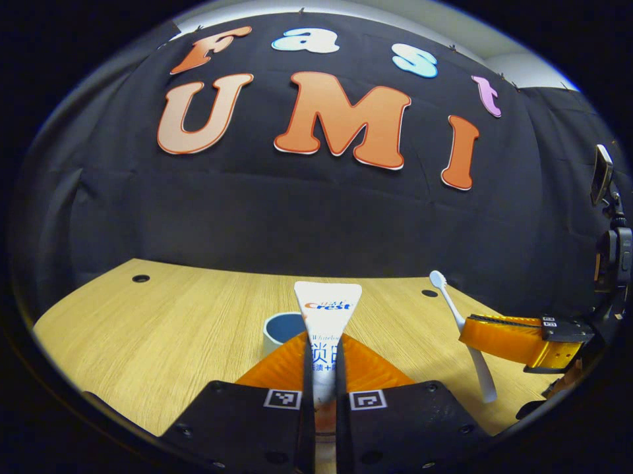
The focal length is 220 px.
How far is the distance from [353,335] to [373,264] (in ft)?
1.21

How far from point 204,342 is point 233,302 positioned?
16.6 centimetres

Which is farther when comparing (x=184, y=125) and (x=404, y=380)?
(x=184, y=125)

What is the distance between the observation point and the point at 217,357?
0.852 feet

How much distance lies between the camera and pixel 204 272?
0.59m

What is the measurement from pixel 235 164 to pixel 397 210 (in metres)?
0.53

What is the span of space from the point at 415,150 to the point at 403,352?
0.64 metres

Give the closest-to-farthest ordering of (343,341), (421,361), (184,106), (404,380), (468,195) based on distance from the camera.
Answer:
(404,380) < (343,341) < (421,361) < (184,106) < (468,195)

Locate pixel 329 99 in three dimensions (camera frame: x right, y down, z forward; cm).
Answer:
(3.6, -47.6, 51.3)

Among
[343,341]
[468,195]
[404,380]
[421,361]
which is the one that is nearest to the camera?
[404,380]

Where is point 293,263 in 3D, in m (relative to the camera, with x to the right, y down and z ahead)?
(-0.072, 0.095, 0.657)

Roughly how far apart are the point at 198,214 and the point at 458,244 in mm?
944

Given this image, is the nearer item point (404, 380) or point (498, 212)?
point (404, 380)

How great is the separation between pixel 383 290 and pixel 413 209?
1.044 feet

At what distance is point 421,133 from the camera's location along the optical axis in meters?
0.55

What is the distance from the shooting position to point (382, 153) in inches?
22.80

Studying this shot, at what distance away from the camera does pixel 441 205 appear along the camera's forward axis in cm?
64.5

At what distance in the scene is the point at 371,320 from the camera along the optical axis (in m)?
0.42

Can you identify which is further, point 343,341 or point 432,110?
point 432,110

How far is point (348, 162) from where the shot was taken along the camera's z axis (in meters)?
0.58

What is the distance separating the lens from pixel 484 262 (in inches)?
29.71

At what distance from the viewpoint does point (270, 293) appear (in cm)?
53.0

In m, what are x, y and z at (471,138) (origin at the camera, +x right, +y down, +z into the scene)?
(0.581, -0.434, 0.554)
